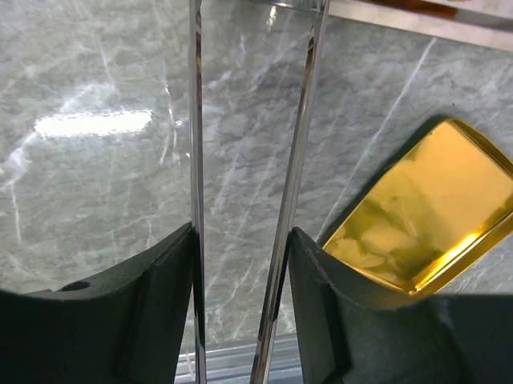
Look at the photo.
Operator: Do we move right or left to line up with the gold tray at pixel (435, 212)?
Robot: Right.
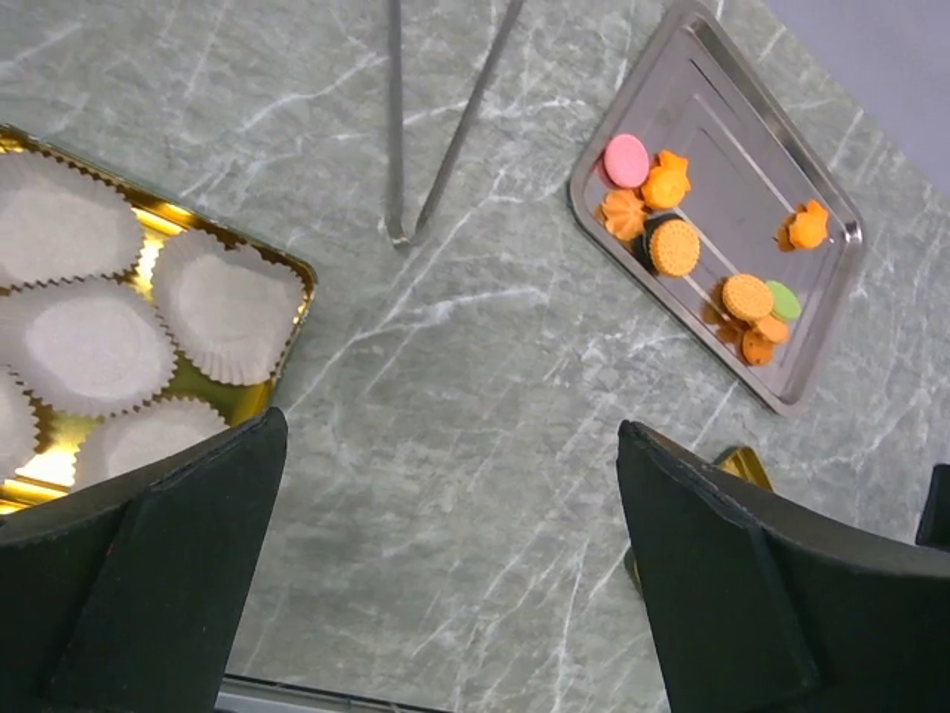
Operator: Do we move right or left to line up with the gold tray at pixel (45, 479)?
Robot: Left.
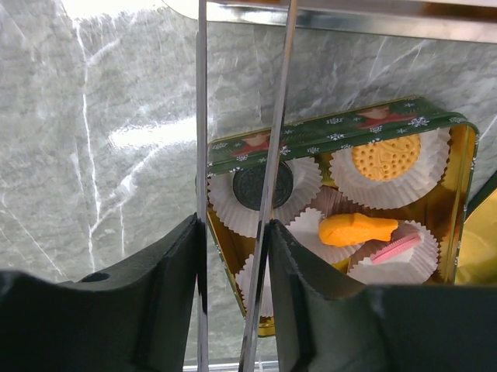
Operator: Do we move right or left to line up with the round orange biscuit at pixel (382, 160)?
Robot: Right.
